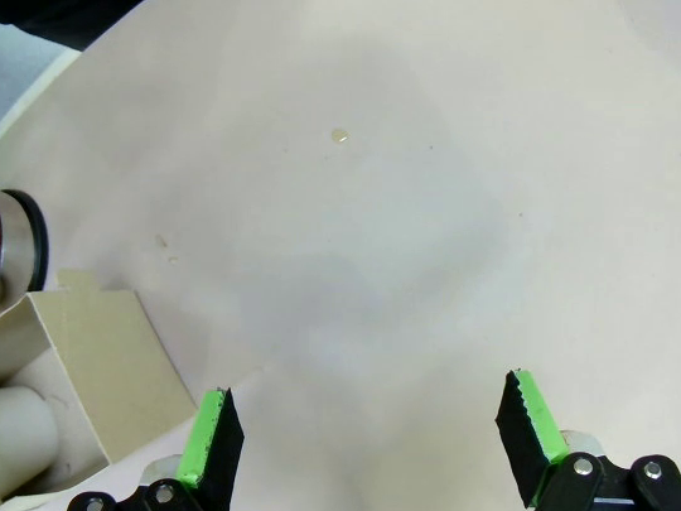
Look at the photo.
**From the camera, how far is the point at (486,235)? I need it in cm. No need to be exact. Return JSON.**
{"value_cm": 23}

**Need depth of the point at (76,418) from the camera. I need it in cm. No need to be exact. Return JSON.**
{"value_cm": 25}

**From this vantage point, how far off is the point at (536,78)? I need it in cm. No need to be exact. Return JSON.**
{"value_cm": 23}

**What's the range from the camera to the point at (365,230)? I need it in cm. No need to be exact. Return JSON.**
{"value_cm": 24}

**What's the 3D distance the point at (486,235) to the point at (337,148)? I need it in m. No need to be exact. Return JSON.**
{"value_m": 0.09}

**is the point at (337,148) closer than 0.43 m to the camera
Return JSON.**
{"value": true}

